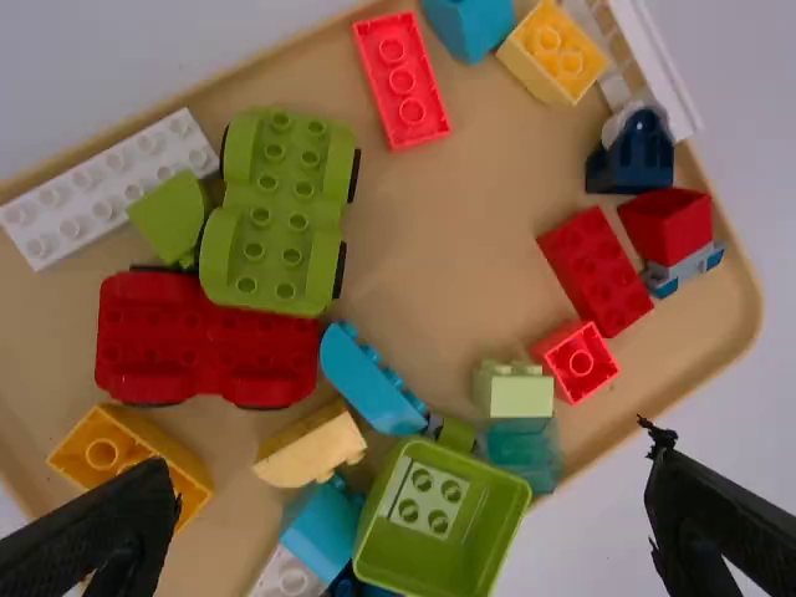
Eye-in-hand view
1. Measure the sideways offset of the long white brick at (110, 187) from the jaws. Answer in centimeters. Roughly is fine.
Close to 14 cm to the left.
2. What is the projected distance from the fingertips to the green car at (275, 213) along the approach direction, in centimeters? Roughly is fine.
About 14 cm.
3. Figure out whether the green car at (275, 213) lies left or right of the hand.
I'd say left.
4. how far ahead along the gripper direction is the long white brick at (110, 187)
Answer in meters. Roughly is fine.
Still 0.15 m.
